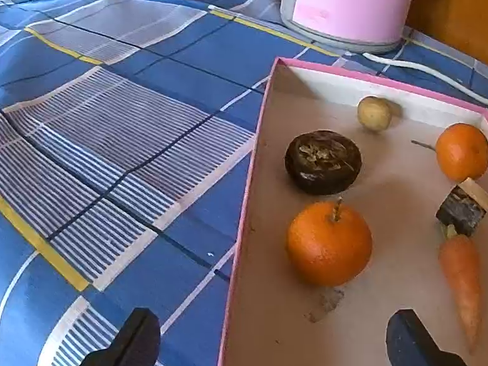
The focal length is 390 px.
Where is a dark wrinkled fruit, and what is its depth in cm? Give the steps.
Location: (323, 162)
Opposite edges: (286, 167), (361, 158)
Apparent size = √((361 − 286)² + (167 − 158)²) = 76 px
True size ≈ 4.4 cm
Distance from the camera = focal length × true size ÷ apparent size = 390 × 4.4 ÷ 76 = 22.6 cm
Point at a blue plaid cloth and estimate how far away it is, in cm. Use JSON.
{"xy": [74, 124], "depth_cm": 24.5}
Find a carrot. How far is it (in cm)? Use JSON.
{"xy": [462, 274], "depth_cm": 18.2}
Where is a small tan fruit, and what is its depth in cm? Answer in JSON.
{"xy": [374, 111], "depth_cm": 26.5}
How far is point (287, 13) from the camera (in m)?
0.385
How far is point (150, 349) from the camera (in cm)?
10.3
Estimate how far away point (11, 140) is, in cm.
22.1
